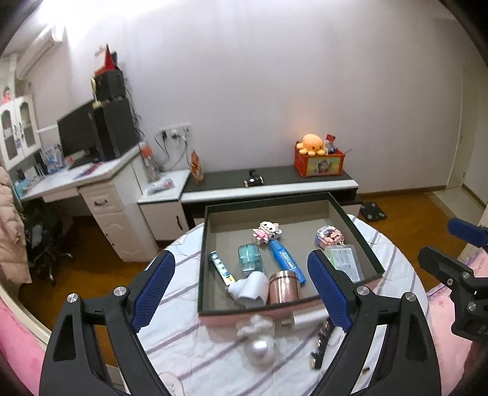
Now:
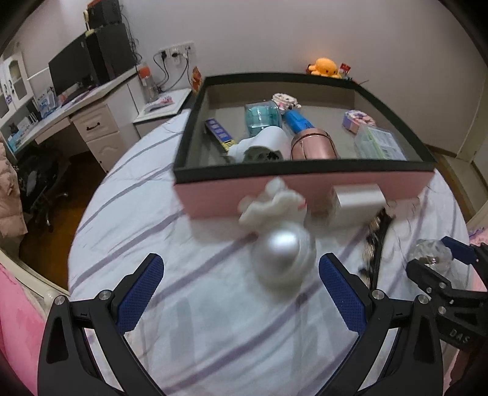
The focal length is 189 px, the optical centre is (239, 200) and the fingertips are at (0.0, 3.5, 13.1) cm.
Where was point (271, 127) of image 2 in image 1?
[255, 273]
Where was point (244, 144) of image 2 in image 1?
[238, 287]
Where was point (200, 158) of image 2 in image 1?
[209, 289]
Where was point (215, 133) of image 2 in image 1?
[218, 268]
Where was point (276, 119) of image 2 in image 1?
[259, 262]
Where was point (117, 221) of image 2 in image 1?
[156, 325]
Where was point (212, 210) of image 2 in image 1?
[220, 324]
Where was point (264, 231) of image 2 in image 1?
[250, 339]
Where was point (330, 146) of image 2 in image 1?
[294, 285]
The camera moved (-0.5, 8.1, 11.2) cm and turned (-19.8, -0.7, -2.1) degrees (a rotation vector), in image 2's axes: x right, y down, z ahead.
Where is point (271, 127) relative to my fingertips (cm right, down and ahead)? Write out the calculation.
Same point in image 1: (255, 273)
Lens distortion: too large to triangulate
Depth ≈ 15.9 cm
Right of the camera ≈ 2.9 cm
Down from the camera ≈ -6.6 cm
Offset = (right, down, depth) - fingertips = (2.9, -6.6, 15.9) - (0.0, 3.5, 13.1) = (2.9, -10.1, 2.8) cm
Would the fingertips close on that exact spot? no
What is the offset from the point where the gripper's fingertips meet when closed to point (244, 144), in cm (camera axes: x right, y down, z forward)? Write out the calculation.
Same point in image 1: (238, 287)
Lens distortion: too large to triangulate
Depth ≈ 16.0 cm
Right of the camera ≈ 0.5 cm
Down from the camera ≈ -4.9 cm
Offset = (right, down, depth) - fingertips = (0.5, -4.9, 16.0) - (0.0, 3.5, 13.1) = (0.5, -8.4, 2.9) cm
Would the fingertips close on that exact spot? no
